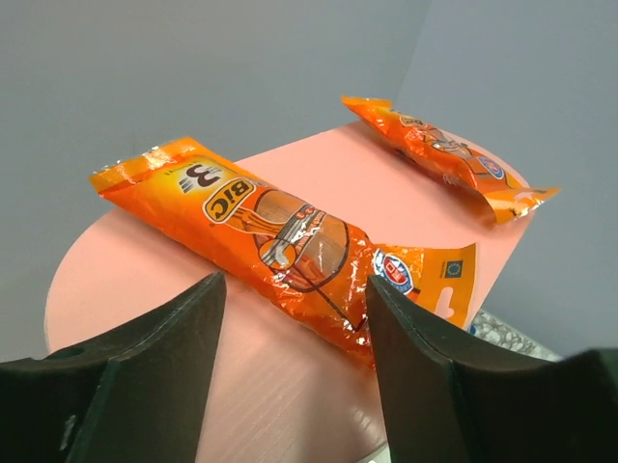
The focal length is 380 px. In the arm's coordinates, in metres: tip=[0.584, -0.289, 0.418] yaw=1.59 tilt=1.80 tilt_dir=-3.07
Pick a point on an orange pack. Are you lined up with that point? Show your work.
Orange pack: at (305, 259)
Where the gripper would land if lowered vertically: (291, 299)
Offset right in the picture: about 0.003 m
Offset up in the picture: about 0.014 m
Picture right, in the arm's axes = (cos(yaw), sin(yaw)) = (cos(1.59), sin(1.59)) = (-0.019, 1.000)
Picture up, in the arm's axes = (-sin(yaw), cos(yaw)) = (-1.000, -0.019)
Move = offset right * picture right + offset up * picture up = 0.003 * (-0.019, 1.000) + 0.014 * (-1.000, -0.019) = (-0.014, 0.003) m
Target = tip + move = (0.584, -0.289) + (-0.014, 0.003) = (0.570, -0.286) m
Length of the move = sqrt((-0.014)^2 + 0.003^2) = 0.014 m
Lined up (within 0.02 m)? 0.014 < 0.02, so yes
